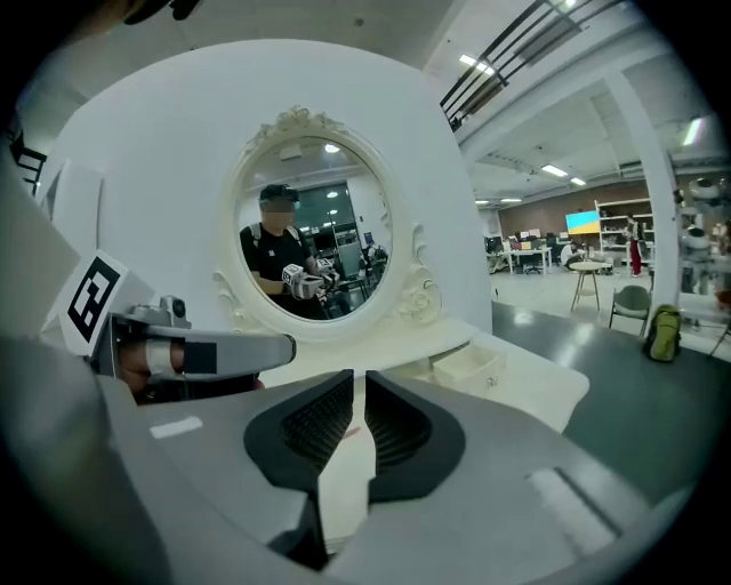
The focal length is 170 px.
**What is the depth value of the drawer box? Use m. Return JSON.**
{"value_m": 0.40}

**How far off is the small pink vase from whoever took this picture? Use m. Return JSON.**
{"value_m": null}

